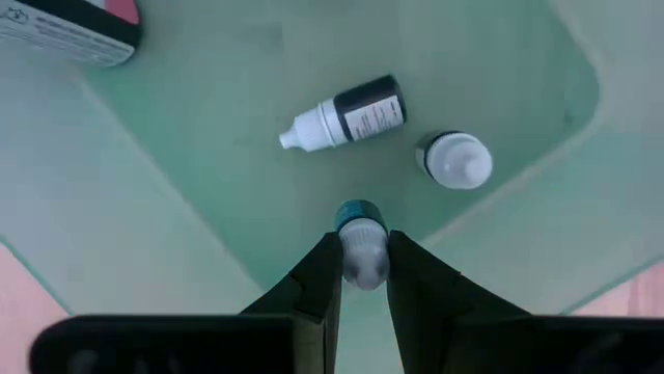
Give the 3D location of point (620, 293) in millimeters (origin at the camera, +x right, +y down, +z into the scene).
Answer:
(122, 44, 141)

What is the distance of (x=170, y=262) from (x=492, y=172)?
14.9 cm

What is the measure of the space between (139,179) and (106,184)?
0.67 inches

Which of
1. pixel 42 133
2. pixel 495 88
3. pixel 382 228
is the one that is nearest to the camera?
pixel 382 228

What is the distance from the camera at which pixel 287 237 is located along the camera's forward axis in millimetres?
150

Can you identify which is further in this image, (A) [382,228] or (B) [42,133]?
(B) [42,133]

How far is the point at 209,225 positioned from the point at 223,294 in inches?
1.33

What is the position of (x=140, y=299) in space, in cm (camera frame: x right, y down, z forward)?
(-9.5, 5.3, 16.3)

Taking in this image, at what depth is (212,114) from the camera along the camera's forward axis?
0.143 m

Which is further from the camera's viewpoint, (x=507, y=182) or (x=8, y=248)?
(x=8, y=248)

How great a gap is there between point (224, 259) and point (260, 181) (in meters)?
0.041

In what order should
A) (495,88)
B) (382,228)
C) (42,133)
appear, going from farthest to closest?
(42,133), (495,88), (382,228)

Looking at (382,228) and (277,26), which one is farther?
(277,26)

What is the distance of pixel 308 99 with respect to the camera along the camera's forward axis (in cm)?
13.8

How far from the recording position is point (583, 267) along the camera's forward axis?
141 mm

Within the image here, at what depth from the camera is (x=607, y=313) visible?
14.3 centimetres

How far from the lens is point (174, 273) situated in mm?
159

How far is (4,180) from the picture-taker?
0.159m

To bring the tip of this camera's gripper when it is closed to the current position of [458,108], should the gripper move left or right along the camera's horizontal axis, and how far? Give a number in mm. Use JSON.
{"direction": "right", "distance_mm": 39}

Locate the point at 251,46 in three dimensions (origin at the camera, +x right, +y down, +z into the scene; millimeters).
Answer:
(-34, -59, 136)

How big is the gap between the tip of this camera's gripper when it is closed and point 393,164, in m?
0.045

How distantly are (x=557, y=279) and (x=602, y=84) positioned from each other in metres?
0.081

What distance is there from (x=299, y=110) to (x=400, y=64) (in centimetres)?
4.5

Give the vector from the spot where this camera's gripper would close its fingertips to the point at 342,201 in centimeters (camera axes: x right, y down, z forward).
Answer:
(-0.7, -1.5, 3.5)

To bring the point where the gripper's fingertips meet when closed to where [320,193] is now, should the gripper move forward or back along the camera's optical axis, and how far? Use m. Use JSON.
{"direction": "forward", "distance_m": 0.035}

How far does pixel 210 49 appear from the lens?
0.138m

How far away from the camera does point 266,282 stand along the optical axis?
155 millimetres
